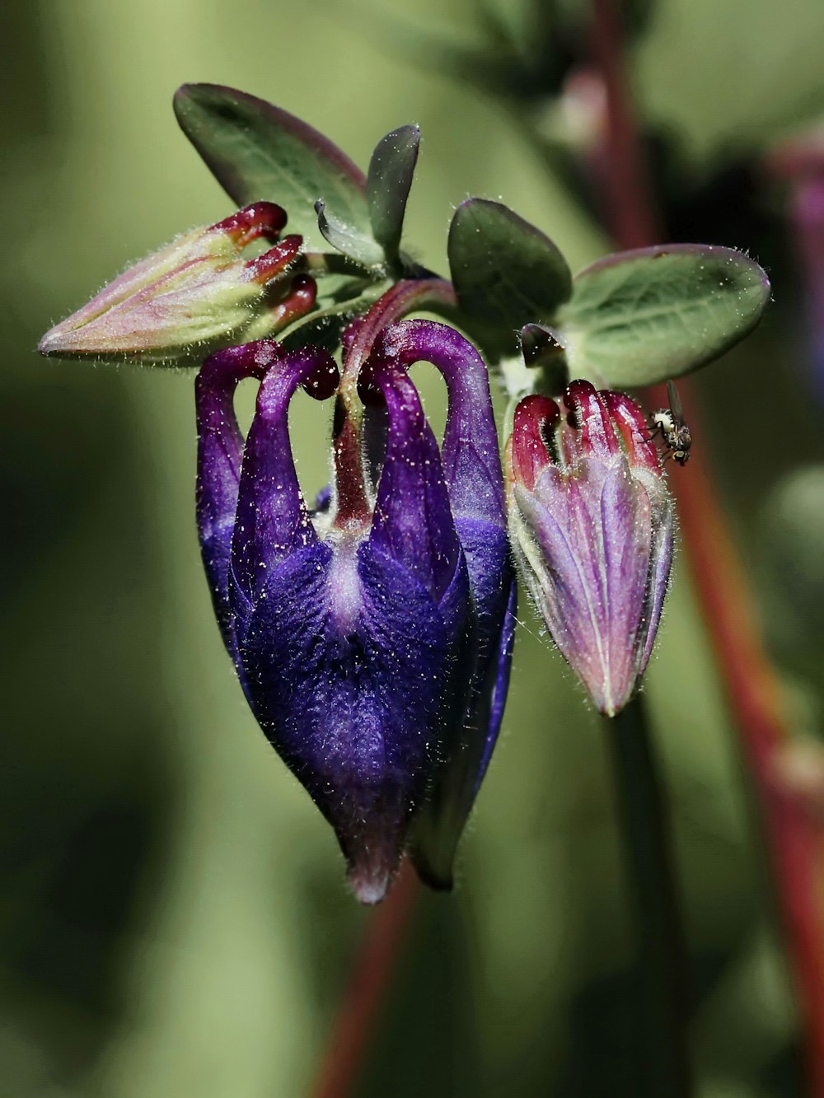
### What depth would a depth sensor at the camera report for the deep blue petal @ (354,689) in inches? Just the number.
3

